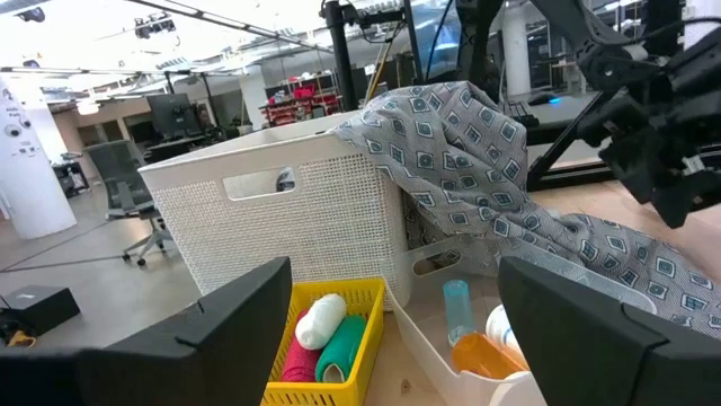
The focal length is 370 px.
remaining end effector advance to the white tube located at (318, 319) in inches? Answer in JSON.
Answer:
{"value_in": 7.3}
Is the green tube located at (340, 350) sitting left or right of the fingertips? Answer in JSON.
Answer:
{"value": "left"}
Could you tell me the side and height adjustment to line the gripper up with the red tube located at (295, 363) in inches? Answer in JSON. Count right and up as positive.
Answer:
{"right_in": -2.8, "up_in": -7.2}
